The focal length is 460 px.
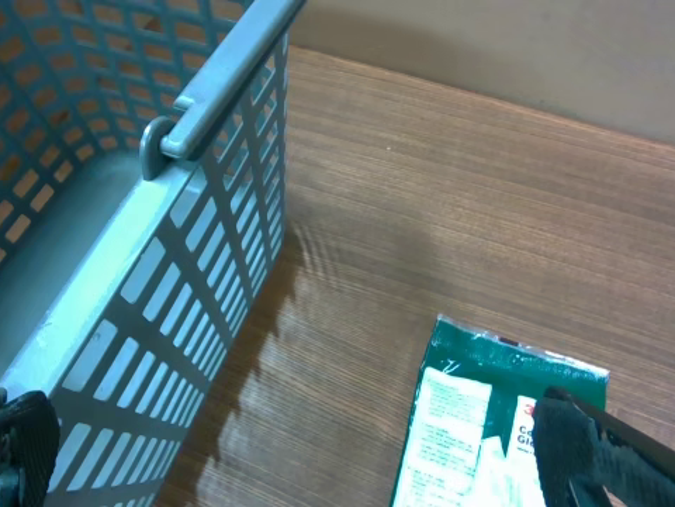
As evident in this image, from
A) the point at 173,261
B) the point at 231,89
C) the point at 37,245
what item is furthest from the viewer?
the point at 37,245

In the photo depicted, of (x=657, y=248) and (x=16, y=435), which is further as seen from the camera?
(x=657, y=248)

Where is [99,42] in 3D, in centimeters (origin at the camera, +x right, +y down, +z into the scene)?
(-18.3, -16.2, 33.4)

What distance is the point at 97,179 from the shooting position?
443 mm

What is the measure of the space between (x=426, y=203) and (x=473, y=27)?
0.18 m

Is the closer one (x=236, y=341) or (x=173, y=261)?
(x=173, y=261)

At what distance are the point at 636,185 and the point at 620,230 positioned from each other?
2.26 inches

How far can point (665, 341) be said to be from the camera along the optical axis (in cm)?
39.6

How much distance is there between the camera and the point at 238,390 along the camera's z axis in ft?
1.24

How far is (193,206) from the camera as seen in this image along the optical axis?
18.5 centimetres

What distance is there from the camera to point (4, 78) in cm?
33.2

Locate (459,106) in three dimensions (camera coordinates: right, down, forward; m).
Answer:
(0.133, -0.163, 0.518)

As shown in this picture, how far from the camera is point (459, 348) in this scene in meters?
0.38

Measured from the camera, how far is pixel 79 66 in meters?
0.36

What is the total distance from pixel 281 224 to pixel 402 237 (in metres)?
0.12

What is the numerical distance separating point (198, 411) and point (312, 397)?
0.10 meters

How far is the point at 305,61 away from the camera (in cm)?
55.6
